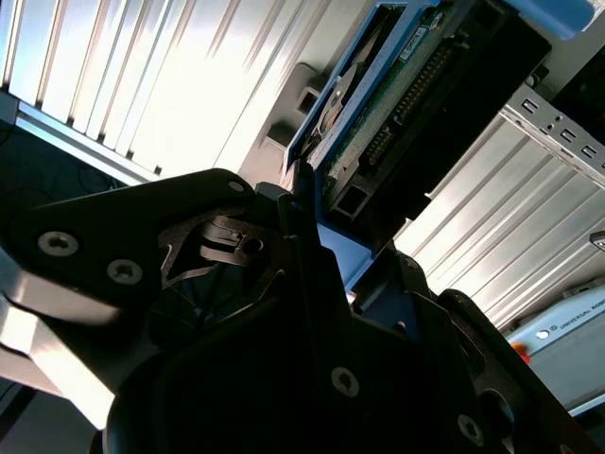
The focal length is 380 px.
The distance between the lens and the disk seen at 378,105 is 5.1 in.
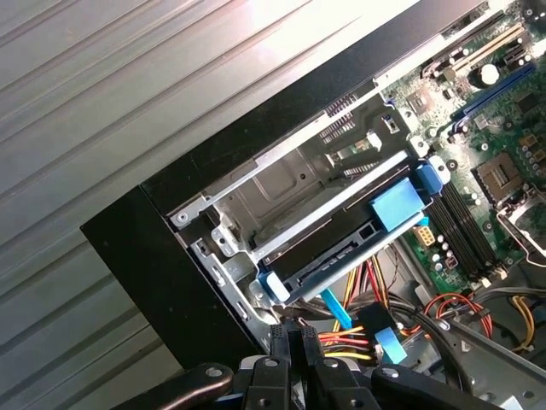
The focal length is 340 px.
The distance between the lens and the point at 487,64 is 13.1 in.
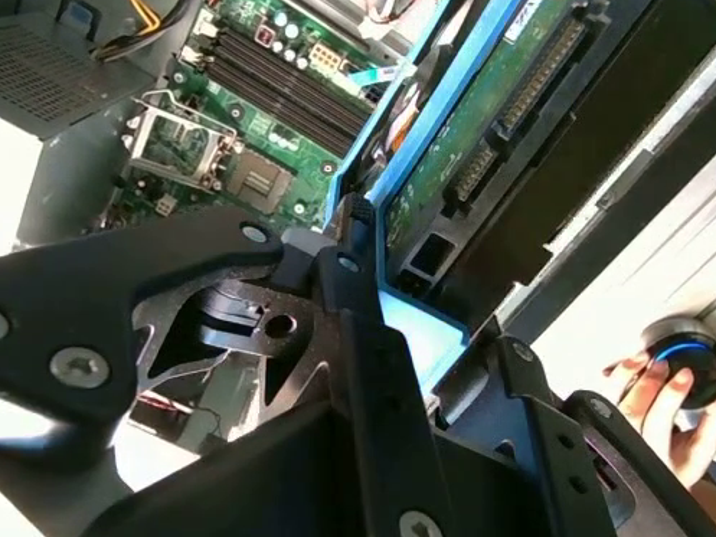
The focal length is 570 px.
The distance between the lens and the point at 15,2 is 15.0 in.
